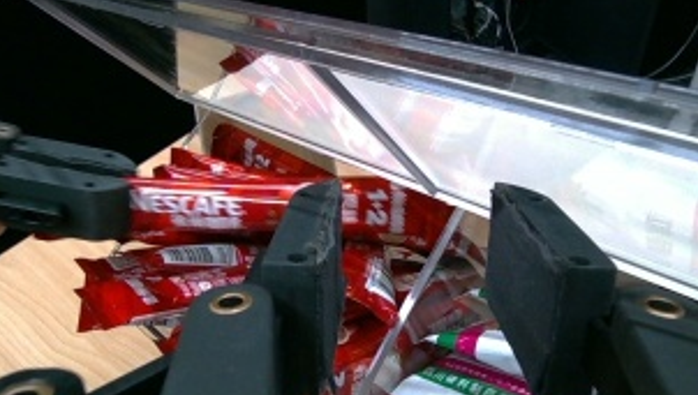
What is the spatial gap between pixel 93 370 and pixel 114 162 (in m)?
0.318

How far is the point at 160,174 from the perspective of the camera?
0.206m

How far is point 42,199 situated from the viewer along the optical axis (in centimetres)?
16.6

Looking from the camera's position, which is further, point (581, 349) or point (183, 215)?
point (183, 215)

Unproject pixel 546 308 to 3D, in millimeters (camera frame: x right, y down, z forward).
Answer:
(29, 16, 72)

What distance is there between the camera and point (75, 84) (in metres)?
1.114

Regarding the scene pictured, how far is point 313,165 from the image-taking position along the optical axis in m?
0.229

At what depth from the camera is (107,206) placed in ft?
0.554

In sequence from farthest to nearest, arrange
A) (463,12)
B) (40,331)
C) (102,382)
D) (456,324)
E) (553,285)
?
(463,12)
(40,331)
(102,382)
(456,324)
(553,285)

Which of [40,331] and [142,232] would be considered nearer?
[142,232]

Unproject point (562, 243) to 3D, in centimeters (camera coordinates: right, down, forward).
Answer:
(3.1, 0.7, 7.2)

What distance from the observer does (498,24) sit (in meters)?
1.785

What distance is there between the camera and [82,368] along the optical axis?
1.409ft

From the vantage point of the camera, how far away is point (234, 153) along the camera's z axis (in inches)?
8.95

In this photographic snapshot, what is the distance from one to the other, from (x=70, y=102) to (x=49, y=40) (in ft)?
0.432

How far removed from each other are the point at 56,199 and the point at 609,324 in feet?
0.536

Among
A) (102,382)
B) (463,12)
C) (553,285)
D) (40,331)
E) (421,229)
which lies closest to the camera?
(553,285)

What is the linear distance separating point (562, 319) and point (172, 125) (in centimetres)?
134.8

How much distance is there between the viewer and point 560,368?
0.073 m

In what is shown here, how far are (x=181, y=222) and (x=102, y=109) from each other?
3.715 ft

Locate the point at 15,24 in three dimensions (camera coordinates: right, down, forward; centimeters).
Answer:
(-64.1, -33.4, 100.4)

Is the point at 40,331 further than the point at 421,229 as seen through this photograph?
Yes

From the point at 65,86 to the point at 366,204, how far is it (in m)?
1.119
